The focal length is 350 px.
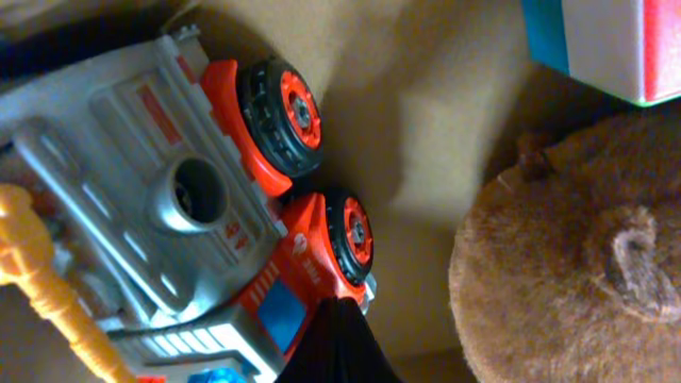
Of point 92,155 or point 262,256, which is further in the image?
point 262,256

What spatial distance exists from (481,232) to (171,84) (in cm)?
8.3

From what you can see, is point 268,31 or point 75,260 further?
point 268,31

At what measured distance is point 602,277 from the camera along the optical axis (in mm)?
64

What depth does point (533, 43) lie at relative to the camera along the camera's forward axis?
97 mm

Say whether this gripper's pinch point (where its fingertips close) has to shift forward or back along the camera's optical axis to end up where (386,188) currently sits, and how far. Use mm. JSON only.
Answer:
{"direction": "forward", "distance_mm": 36}

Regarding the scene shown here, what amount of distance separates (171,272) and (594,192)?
8.9cm

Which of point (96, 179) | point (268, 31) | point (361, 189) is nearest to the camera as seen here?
point (96, 179)

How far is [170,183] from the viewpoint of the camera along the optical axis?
6.7 cm

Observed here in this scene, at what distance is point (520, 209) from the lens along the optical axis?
8.3cm

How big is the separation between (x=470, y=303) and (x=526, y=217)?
28 millimetres

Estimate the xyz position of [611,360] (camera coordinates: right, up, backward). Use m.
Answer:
(0.054, -0.034, -0.068)

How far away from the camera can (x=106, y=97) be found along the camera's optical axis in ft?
0.215

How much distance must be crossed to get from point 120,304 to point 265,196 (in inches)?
1.50

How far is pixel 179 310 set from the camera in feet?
0.222

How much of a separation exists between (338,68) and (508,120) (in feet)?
0.189

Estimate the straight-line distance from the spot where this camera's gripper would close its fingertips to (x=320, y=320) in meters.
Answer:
0.020

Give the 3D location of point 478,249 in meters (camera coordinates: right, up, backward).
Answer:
(0.036, -0.015, -0.090)

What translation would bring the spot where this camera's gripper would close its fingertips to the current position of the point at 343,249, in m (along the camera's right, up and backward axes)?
(0.002, 0.017, -0.007)

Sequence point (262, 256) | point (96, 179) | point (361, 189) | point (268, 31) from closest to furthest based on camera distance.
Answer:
point (96, 179) < point (262, 256) < point (268, 31) < point (361, 189)

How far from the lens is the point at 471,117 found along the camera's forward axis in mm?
114

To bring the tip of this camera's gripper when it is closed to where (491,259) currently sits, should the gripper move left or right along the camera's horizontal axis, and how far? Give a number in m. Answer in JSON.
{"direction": "right", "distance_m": 0.038}

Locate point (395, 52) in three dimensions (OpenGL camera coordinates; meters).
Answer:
(0.017, 0.043, -0.106)

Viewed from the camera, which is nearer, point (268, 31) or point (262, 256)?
point (262, 256)

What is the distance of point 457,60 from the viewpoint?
0.106m

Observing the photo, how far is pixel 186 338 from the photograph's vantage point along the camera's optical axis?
0.235 feet

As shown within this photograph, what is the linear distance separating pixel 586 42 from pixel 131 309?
106mm
